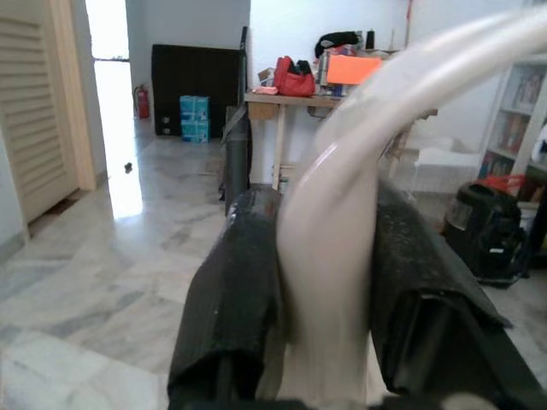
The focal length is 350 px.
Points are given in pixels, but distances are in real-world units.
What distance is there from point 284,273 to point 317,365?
0.024 metres

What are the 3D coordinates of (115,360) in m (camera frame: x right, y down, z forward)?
(-0.452, 0.462, 0.986)

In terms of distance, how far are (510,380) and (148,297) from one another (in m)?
1.310

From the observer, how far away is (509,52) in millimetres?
94

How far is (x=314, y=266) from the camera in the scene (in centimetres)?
6.6

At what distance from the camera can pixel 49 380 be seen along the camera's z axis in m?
0.913

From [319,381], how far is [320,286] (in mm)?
27

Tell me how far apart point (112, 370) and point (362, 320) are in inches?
42.99

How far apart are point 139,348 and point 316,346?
111.7 cm

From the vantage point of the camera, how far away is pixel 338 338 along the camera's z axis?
0.073m

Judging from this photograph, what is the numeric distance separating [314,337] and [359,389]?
0.071 feet

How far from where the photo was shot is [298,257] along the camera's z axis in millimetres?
67

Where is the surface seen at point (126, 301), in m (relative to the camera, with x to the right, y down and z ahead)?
(-0.517, 0.362, 1.217)

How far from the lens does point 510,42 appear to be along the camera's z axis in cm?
9.0

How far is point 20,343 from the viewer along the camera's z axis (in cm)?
101.2

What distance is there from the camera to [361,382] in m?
0.081

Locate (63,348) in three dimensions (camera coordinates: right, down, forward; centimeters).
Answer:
(-61.1, 43.9, 100.5)

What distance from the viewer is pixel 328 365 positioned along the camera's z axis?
7.6cm
